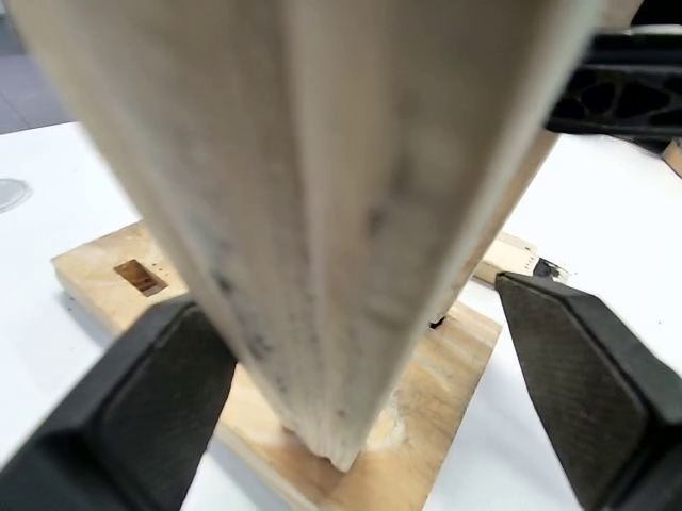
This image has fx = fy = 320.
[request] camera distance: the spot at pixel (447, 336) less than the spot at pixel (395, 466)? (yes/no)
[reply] No
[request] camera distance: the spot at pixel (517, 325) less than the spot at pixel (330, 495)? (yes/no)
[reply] Yes
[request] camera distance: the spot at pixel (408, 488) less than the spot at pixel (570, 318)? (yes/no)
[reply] No
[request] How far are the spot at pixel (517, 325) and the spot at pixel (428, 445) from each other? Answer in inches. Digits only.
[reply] 2.8
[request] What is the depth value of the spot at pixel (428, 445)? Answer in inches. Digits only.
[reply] 5.1
